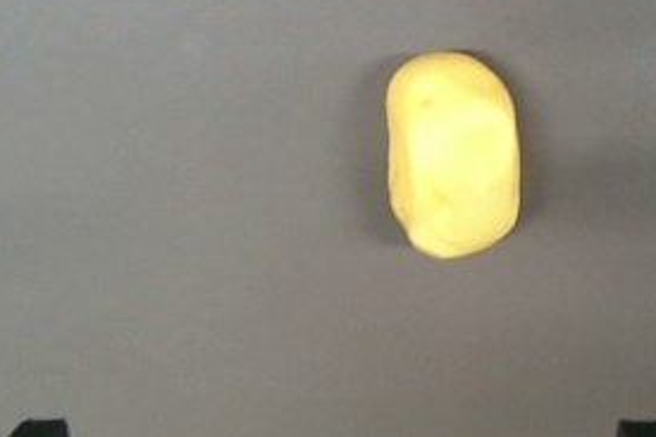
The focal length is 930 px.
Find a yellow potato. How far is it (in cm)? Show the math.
Position in the image: (452, 120)
Endpoints: (450, 52), (457, 255)
Span in the image = √((457 − 450)² + (255 − 52)²) = 203 px
Actual span ≈ 8.7 cm
Distance from the camera = focal length × actual span / span in the image = 930 × 8.7 / 203 = 39.9 cm
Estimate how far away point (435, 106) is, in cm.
38.1
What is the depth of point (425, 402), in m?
0.46
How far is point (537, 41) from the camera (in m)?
0.42
